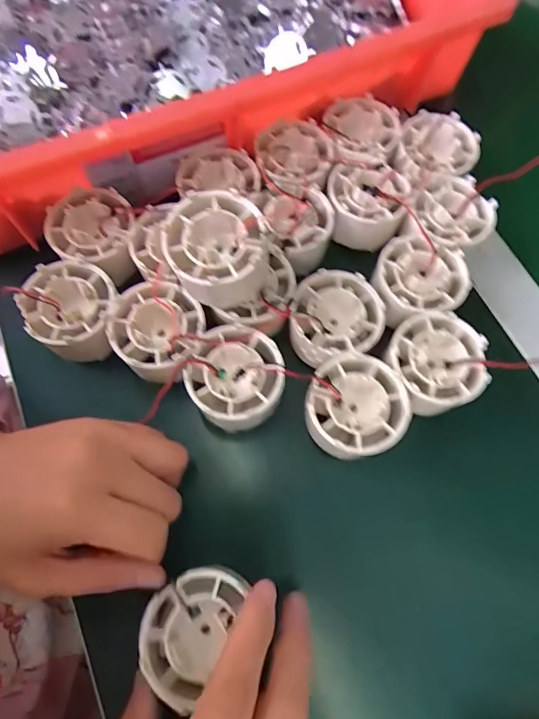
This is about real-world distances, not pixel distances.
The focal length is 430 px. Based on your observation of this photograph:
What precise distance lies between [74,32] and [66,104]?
107mm

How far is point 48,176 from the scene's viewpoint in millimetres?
230

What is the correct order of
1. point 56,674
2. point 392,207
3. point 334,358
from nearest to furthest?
point 334,358, point 392,207, point 56,674

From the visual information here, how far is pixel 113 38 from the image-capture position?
0.355 metres

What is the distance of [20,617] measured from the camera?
0.944ft

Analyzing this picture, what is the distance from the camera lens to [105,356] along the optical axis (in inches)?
10.22

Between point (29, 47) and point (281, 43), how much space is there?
0.192 meters

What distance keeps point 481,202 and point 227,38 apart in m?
0.227

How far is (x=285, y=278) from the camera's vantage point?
0.259 m

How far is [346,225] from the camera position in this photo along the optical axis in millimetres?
270

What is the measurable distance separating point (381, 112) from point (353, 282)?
134 mm

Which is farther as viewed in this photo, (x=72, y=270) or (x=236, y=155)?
(x=236, y=155)

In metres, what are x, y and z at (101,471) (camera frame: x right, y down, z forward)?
(-0.075, 0.050, 0.189)

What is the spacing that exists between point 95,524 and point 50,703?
22.5cm

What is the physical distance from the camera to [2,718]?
246 millimetres

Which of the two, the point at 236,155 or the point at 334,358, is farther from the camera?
the point at 236,155

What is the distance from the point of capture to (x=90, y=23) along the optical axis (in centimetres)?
36.6

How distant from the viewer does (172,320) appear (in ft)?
0.808

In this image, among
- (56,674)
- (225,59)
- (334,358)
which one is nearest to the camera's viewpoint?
(334,358)

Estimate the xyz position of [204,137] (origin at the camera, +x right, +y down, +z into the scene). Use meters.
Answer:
(-0.041, -0.140, 0.269)

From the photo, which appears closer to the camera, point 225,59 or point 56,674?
point 56,674

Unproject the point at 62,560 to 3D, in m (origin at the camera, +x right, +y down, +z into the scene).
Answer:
(-0.091, 0.088, 0.187)

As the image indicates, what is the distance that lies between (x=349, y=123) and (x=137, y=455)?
25.7cm
